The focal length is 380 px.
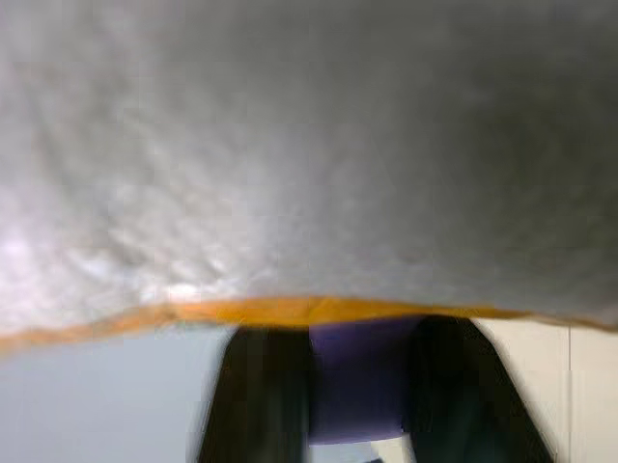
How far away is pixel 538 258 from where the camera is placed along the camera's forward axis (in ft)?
0.17

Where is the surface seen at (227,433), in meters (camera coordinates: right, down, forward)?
(-0.011, 0.028, 0.053)

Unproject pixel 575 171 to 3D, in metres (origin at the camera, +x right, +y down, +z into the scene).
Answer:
(0.032, -0.007, 0.045)

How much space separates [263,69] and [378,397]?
0.210 feet

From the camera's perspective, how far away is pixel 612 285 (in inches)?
2.09

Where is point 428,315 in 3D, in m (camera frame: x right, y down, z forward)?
(0.023, 0.016, 0.072)

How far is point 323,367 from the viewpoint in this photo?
0.07 m

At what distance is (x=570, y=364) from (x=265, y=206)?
1.038 ft

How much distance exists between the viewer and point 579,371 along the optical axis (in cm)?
26.9

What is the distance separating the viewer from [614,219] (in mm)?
47

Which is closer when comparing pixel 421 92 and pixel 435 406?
pixel 421 92

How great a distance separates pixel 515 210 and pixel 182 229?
44mm

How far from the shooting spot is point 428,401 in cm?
6.8

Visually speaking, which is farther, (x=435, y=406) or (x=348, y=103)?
(x=435, y=406)

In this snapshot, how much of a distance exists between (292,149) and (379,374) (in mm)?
50

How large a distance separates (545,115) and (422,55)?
0.02m

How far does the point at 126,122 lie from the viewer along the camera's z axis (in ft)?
0.16

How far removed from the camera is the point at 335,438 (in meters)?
0.08

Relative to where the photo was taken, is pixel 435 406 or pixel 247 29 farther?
pixel 435 406

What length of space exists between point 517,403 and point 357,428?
33 mm

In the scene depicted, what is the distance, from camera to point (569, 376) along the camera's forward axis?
278mm
